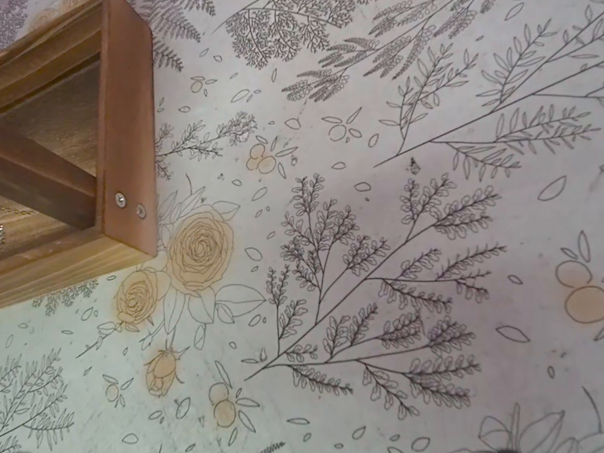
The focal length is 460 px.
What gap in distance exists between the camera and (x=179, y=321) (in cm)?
21.6

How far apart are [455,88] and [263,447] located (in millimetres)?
161

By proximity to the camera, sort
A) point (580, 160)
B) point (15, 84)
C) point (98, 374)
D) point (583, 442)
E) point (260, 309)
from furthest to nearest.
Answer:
point (15, 84) → point (98, 374) → point (260, 309) → point (580, 160) → point (583, 442)

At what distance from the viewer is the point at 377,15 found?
0.23 m

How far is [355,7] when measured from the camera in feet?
0.77

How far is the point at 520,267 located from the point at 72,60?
28.7cm

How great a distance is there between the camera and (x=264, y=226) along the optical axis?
215 mm

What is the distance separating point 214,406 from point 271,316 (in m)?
0.04

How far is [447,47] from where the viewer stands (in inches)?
8.25

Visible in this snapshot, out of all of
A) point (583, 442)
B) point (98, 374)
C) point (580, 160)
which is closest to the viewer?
point (583, 442)

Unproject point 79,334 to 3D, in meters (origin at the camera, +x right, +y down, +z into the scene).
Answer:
(-0.121, 0.054, 0.236)

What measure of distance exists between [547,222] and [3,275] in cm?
24.7

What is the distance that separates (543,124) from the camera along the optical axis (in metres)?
0.18

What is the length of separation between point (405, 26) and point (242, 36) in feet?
0.30

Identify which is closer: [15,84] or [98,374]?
[98,374]

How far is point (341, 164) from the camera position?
0.21 meters

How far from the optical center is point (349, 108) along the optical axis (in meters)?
0.22

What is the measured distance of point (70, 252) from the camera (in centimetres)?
21.0

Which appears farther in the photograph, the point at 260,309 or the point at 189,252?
the point at 189,252

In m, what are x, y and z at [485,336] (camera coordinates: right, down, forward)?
(0.064, 0.036, 0.169)

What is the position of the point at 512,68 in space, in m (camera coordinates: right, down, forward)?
(0.085, -0.061, 0.196)

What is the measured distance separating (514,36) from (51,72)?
28.1 cm

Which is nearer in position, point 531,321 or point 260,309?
point 531,321
